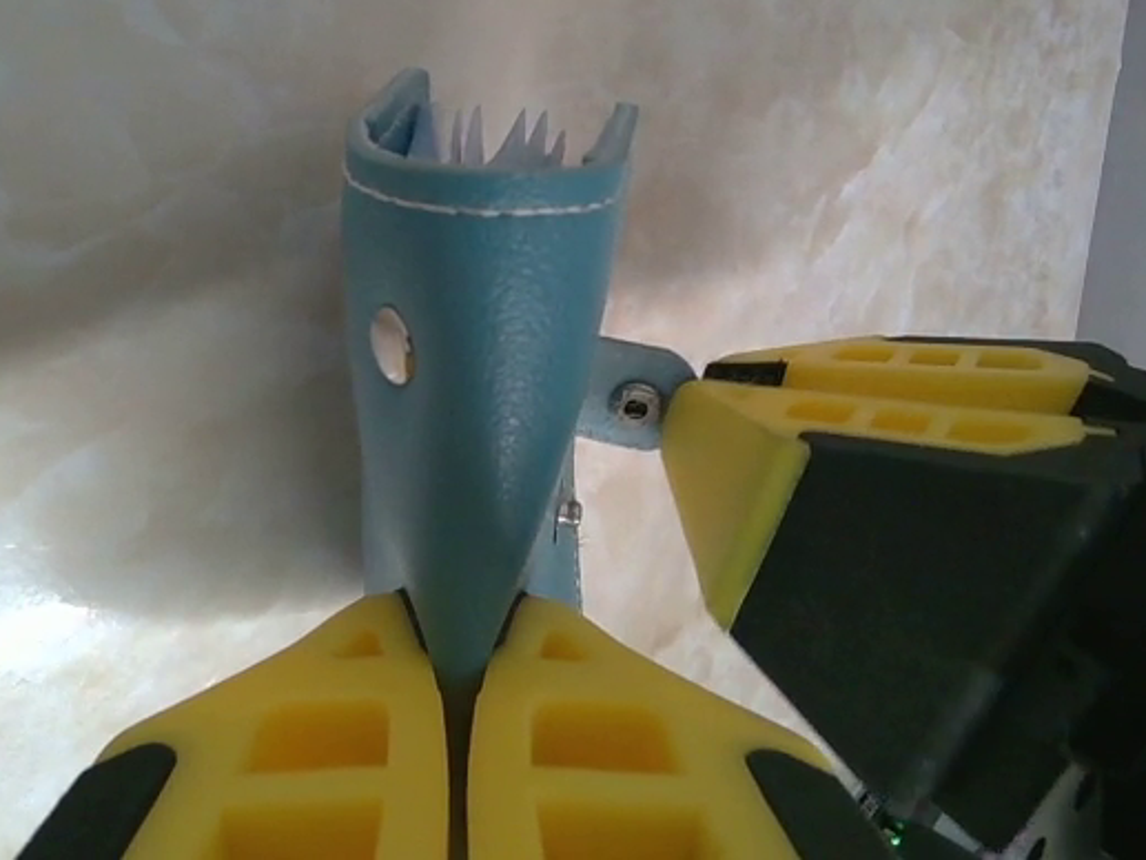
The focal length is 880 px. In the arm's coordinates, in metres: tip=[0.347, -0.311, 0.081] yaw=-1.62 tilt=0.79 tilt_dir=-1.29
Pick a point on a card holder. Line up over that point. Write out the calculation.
Card holder: pixel (490, 326)
Going straight down, the gripper lands at: (184, 486)
Error right in the picture ≈ -0.009 m (measured parallel to the ground, though from here the point appears right of the landing spot)
Error up in the picture ≈ 0.040 m
Picture right, in the arm's axes = (cos(yaw), sin(yaw)) = (cos(-1.62), sin(-1.62)) = (-0.049, -0.999)
Picture up, in the arm's axes = (-sin(yaw), cos(yaw)) = (0.999, -0.049)
Move = error right × picture right + error up × picture up = -0.009 × (-0.049, -0.999) + 0.040 × (0.999, -0.049) = (0.040, 0.007) m
New position = tip + move = (0.347, -0.311) + (0.040, 0.007) = (0.387, -0.304) m
Length of the move = √(0.040² + 0.007²) = 0.041 m
Already lined up (within 0.02 m)? 0.041 ≥ 0.02, so no
